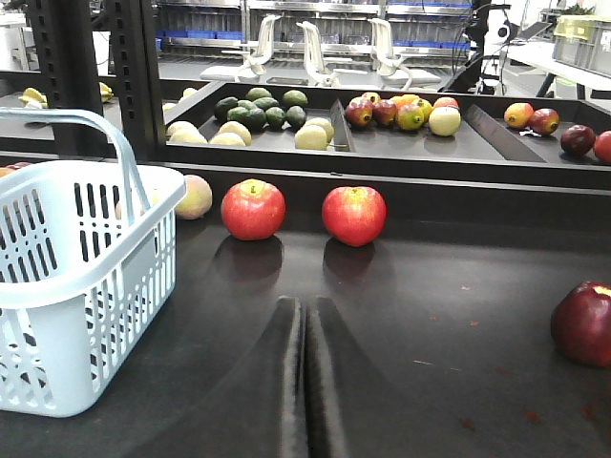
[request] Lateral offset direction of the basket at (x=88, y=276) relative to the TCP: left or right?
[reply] left
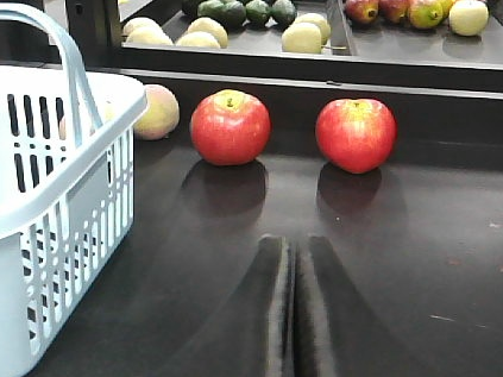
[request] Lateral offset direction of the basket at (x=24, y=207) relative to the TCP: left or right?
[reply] left
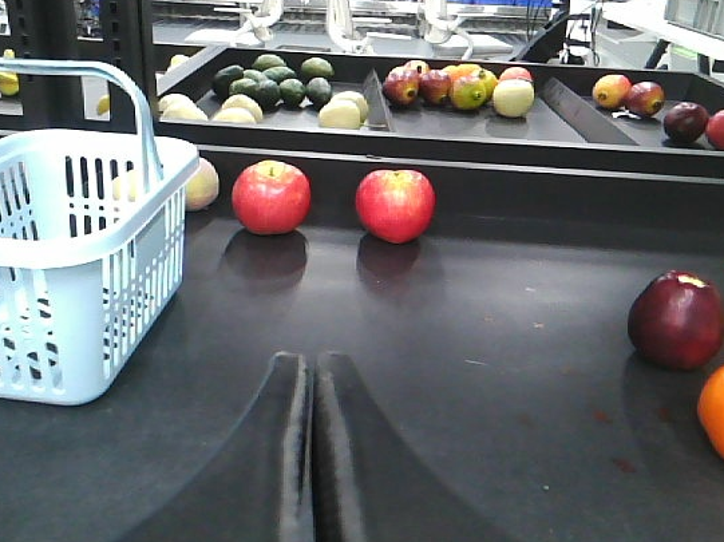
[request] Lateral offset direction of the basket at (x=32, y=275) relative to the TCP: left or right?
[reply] left
